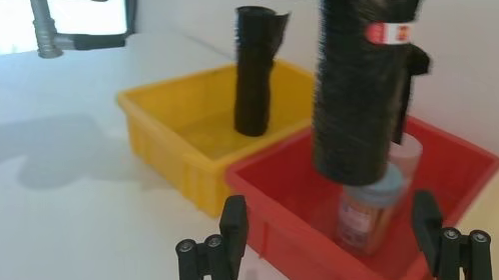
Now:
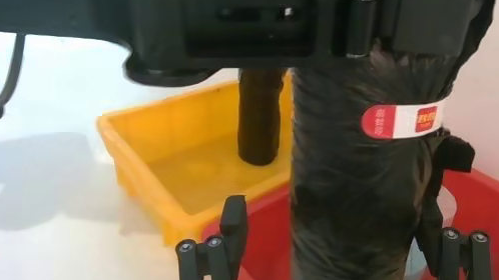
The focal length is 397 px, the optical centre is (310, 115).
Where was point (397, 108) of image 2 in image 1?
[387, 25]
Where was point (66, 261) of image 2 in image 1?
[99, 210]
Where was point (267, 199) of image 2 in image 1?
[271, 149]
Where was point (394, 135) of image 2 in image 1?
[386, 42]
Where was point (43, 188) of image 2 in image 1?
[65, 157]
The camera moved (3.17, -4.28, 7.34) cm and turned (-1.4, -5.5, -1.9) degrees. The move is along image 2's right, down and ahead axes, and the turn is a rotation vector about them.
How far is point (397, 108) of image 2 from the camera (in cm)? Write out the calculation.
In image 1: (387, 25)
Lens distortion: small
With the camera's turn undone = (387, 25) rotated by (1.4, 5.5, 1.9) degrees = (431, 16)
Shift in y = 16 - 108 = -92 px
Pixels from centre = 16 - 115 = -99 px
Depth = (focal length * move down - pixels from centre * move ahead) / shift = (397 * (-4.28) - (-99) * 7.34) / (-92) = (-1699.16 - (-726.66)) / (-92) = -972.5 / (-92) = 10.6 cm
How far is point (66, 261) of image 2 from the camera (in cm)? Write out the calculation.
In image 1: (99, 210)
Lens distortion: small
With the camera's turn undone = (99, 210) rotated by (1.4, 5.5, 1.9) degrees = (144, 190)
Shift in x = 144 - 66 = 78 px
Pixels from centre = 144 - 310 = -166 px
Depth = (focal length * move right - pixels from centre * move ahead) / shift = (397 * 3.17 - (-166) * 7.34) / 78 = (1258.49 - (-1218.44)) / 78 = 2476.93 / 78 = 31.8 cm
